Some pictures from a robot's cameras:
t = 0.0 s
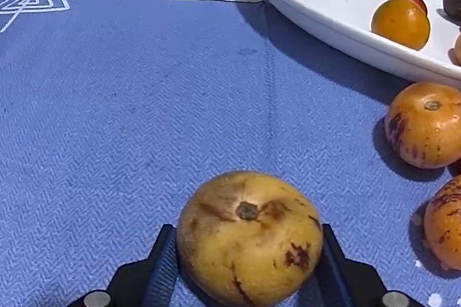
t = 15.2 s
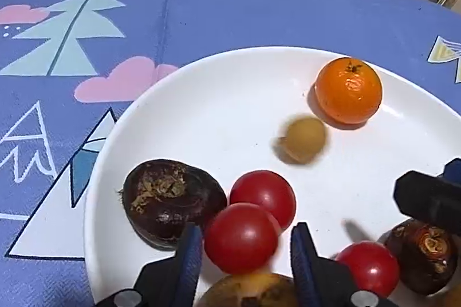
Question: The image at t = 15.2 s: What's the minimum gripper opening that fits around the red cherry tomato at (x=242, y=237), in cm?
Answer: 2.8

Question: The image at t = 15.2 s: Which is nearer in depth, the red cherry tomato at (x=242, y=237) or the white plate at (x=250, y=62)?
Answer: red cherry tomato

